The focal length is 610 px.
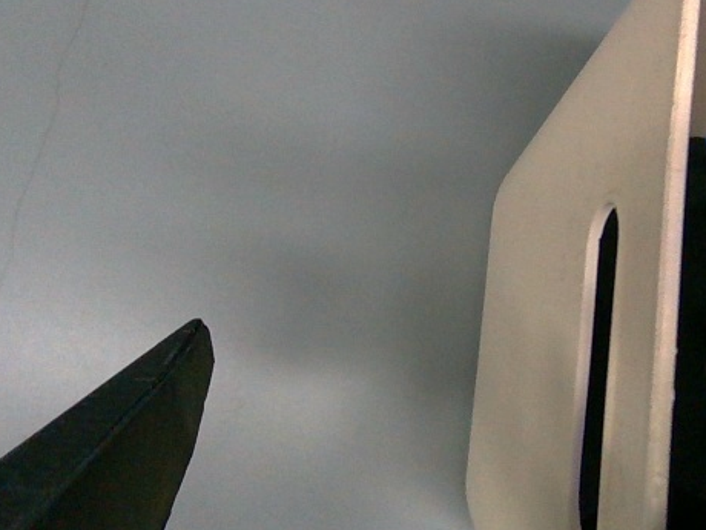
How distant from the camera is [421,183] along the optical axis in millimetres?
329

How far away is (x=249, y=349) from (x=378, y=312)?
68mm

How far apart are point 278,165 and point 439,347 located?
130 millimetres

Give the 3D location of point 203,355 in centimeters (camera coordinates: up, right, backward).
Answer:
(-1.4, -2.4, -10.1)

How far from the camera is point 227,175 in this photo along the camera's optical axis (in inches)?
13.07

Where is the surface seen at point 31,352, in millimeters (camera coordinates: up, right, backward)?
(-43, -161, -321)

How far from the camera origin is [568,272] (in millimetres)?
168

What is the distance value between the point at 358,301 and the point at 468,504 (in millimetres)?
113

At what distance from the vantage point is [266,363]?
31.9 centimetres

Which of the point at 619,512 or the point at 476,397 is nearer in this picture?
the point at 619,512

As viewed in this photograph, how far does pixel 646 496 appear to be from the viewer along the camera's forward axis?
0.316 ft

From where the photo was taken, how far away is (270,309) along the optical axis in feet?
1.058

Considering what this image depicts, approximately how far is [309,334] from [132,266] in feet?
0.321

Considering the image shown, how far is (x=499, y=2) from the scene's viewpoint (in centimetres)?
34.3

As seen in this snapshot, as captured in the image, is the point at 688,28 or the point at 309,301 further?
the point at 309,301

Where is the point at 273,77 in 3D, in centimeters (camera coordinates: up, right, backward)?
(10.4, -4.4, -33.8)

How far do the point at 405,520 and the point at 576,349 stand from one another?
189mm

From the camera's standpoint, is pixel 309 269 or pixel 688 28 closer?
pixel 688 28

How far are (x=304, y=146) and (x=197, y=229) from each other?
0.072 meters

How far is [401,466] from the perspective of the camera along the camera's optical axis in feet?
1.025

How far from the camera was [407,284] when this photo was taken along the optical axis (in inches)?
12.71
